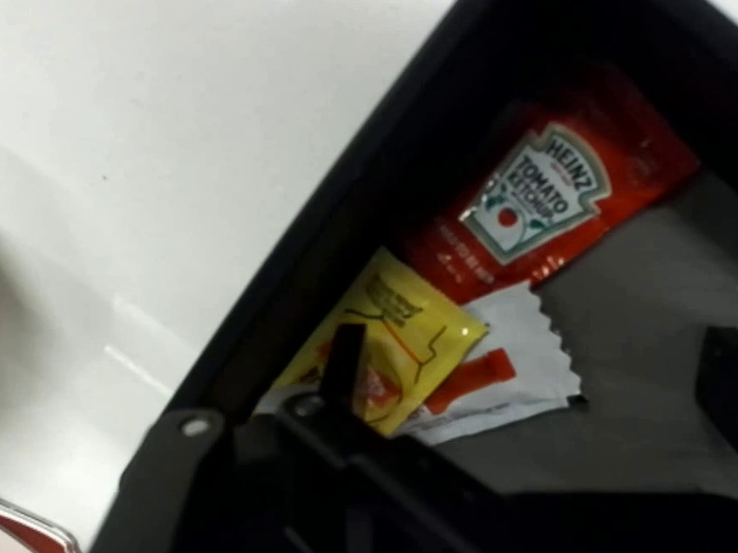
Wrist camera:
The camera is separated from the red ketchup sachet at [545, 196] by 15 cm.
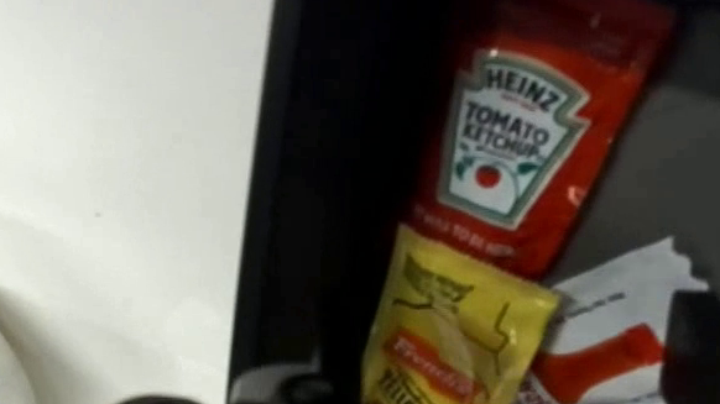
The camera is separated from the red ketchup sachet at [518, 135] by 18 cm.
